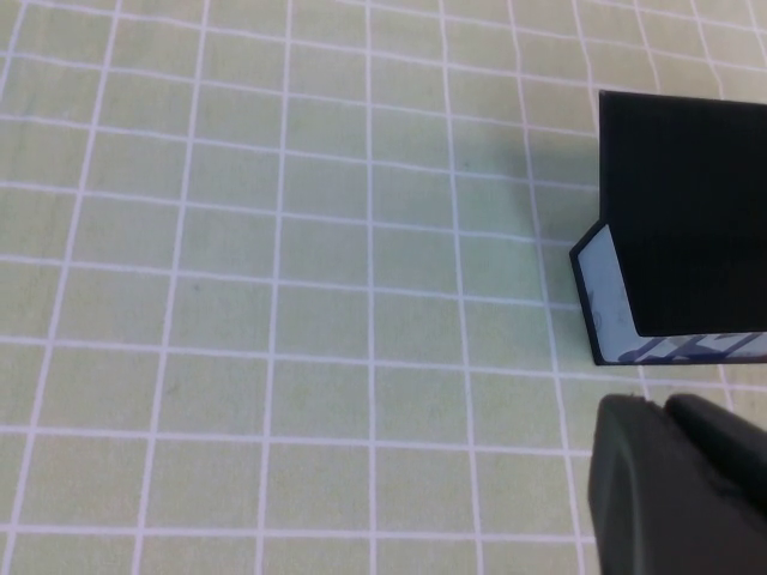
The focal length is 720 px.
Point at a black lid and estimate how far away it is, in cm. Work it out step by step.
Position in the image: (683, 161)
Endpoints: (683, 98), (683, 333)
Size in pixels = 333 - 98 = 235 px
Actual size: about 12.4 cm
Depth = focal length * actual size / size in pixels = 720 * 12.4 / 235 = 38.0 cm
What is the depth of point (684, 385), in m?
0.378
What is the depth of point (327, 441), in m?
0.325
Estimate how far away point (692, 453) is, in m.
0.090
